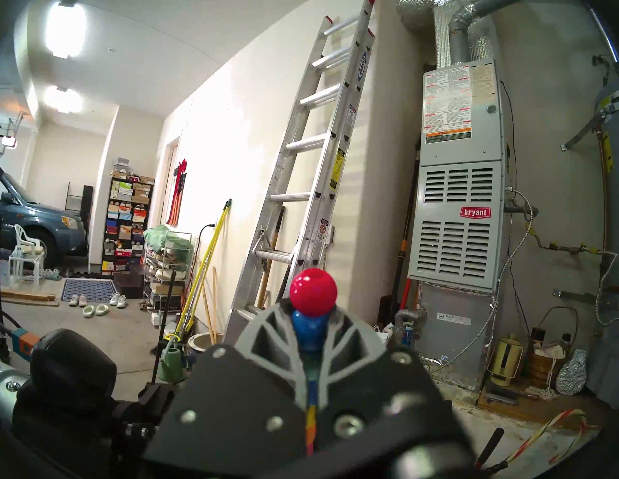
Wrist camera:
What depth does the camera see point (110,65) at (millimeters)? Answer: It's roughly 2772 mm from the lens.
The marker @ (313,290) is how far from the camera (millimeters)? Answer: Maybe 101 mm.
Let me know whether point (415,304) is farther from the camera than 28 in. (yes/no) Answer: yes
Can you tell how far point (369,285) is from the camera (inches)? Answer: About 54.9 in from the camera.
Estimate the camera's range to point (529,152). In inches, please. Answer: Point (529,152) sits about 52.2 in away.
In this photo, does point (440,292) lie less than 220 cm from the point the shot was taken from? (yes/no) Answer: yes
